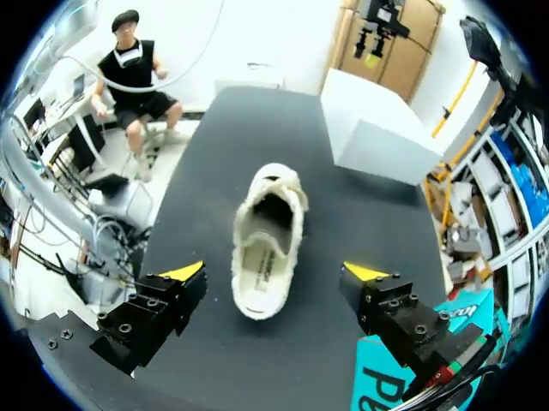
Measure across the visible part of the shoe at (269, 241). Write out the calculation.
Real size ≈ 8.3 cm
Opposite edges: (232, 234), (298, 248)
Apparent size = √((298 − 232)² + (248 − 234)²) = 67 px
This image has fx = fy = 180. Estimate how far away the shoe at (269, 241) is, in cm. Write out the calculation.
Depth = focal length × real size ÷ apparent size = 180 × 8.3 ÷ 67 = 22.3 cm
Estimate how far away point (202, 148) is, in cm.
40.1
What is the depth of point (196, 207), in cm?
31.8
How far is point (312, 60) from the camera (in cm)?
105.6
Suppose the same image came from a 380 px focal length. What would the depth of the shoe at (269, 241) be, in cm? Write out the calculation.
Depth = focal length × real size ÷ apparent size = 380 × 8.3 ÷ 67 = 47.1 cm
